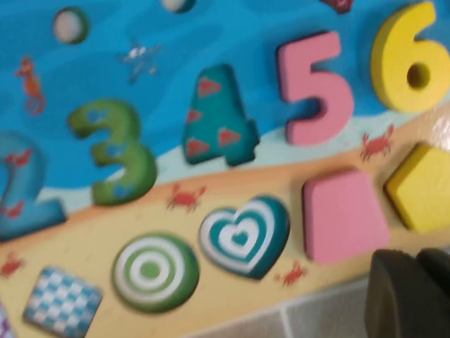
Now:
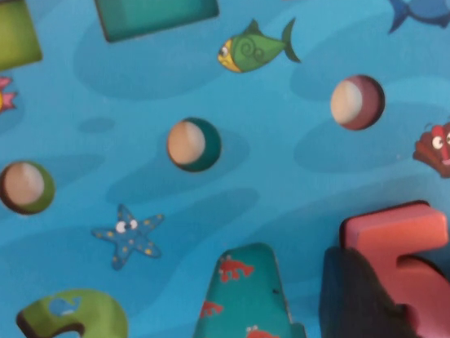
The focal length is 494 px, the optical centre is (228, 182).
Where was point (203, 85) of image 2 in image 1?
out of view
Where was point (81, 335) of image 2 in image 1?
[110, 134]
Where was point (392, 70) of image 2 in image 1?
out of view
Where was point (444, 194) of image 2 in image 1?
[341, 26]
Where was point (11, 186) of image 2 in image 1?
[59, 27]
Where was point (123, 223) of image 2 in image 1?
[135, 49]
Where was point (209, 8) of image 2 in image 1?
out of view
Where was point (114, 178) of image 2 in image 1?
[127, 18]
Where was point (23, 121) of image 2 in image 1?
out of view
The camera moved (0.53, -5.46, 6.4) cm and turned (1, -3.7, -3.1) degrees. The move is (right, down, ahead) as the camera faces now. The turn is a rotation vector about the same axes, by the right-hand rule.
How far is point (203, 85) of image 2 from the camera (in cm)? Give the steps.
Same point in image 1: out of view, so can't triangulate
Depth ≈ 11.1 cm
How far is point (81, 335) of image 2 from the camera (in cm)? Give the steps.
Same point in image 1: (110, 134)
Lens distortion: small
With the camera's turn undone = (110, 134) rotated by (-1, 3.7, 3.1) degrees = (146, 138)
Disparity in y = 138 - 335 = -197 px
Pixels from centre = 138 - 182 = -44 px
Depth = (focal length · move down - pixels from centre · move ahead) / disparity = (494 · (-5.46) - (-44) · 6.4) / (-197) = (-2697.24 - (-281.6)) / (-197) = -2415.64 / (-197) = 12.3 cm
